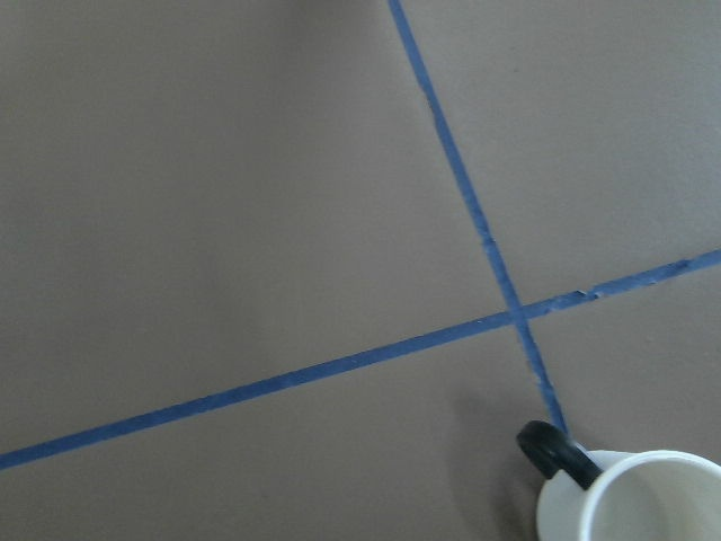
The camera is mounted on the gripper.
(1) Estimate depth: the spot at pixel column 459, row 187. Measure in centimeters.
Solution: 39.0 centimeters
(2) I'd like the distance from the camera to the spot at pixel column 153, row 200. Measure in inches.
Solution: 15.6 inches
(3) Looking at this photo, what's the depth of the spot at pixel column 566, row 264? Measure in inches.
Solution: 14.7 inches
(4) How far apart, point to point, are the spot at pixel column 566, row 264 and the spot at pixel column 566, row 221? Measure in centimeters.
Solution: 3.3 centimeters
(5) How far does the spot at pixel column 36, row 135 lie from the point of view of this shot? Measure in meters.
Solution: 0.413 meters
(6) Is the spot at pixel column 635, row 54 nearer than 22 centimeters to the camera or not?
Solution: nope
